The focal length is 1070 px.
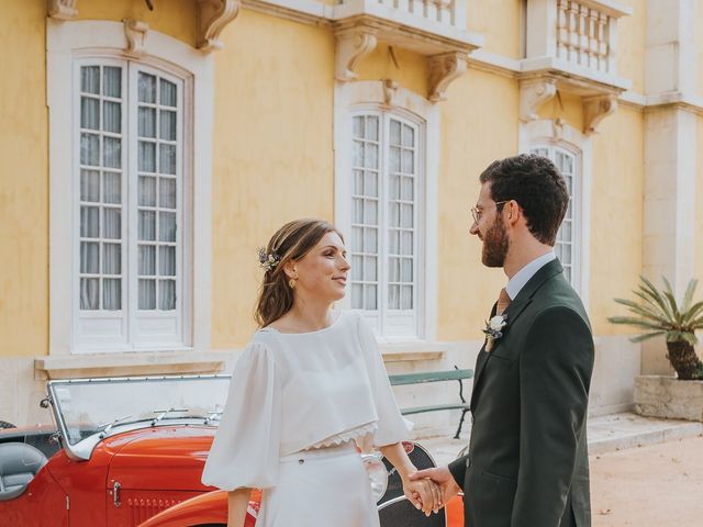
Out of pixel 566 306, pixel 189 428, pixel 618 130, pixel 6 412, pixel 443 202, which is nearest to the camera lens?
pixel 566 306

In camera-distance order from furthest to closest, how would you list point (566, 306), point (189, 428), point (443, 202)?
point (443, 202)
point (189, 428)
point (566, 306)

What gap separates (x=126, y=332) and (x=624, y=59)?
401 inches

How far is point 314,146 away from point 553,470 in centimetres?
900

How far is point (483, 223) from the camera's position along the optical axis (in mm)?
3363

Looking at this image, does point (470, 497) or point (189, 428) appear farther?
point (189, 428)

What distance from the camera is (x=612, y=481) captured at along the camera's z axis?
35.3 feet

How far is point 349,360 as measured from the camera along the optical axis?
12.5 ft

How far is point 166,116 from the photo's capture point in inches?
408

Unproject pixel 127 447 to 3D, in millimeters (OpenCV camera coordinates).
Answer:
(-1106, 910, 5273)

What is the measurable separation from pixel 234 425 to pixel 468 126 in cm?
1059

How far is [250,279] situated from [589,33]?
7.17 m

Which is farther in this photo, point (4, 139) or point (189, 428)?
point (4, 139)

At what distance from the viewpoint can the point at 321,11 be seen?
11.7m

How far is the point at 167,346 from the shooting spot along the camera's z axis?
10195 mm

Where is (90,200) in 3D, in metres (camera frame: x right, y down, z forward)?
(-2.38, -0.58, 9.72)

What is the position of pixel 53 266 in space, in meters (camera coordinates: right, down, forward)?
(-2.59, 0.02, 9.25)

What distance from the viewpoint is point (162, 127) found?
407 inches

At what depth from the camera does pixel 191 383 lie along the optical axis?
19.0ft

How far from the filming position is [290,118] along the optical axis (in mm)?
11445

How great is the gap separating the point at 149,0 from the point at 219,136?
151cm

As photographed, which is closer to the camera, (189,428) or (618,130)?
(189,428)

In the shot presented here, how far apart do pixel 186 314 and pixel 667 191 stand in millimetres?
9567
